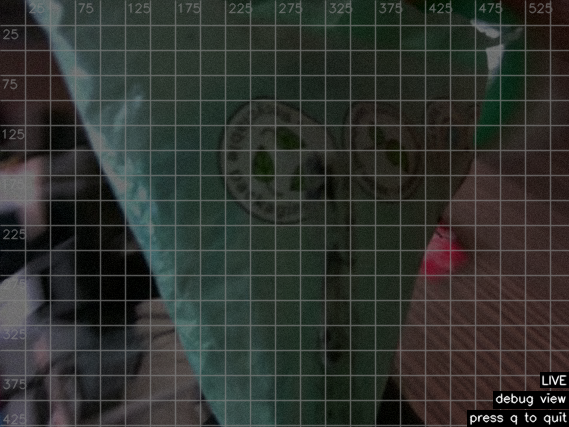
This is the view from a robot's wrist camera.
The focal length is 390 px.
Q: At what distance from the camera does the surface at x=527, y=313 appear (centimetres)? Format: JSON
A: {"answer_cm": 21}
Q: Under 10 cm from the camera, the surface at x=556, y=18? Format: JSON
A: {"answer": false}
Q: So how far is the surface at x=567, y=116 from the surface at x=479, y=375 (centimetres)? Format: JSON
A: {"answer_cm": 16}
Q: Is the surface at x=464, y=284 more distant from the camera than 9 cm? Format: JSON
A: {"answer": true}
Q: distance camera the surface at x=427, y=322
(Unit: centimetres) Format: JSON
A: {"answer_cm": 26}
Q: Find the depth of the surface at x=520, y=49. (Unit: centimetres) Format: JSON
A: {"answer_cm": 19}
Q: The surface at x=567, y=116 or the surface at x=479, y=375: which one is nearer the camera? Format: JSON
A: {"answer": "surface at x=567, y=116"}
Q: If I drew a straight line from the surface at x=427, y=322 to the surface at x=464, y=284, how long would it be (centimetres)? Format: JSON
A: {"answer_cm": 4}
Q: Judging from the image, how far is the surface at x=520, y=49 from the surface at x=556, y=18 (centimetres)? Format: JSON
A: {"answer_cm": 2}
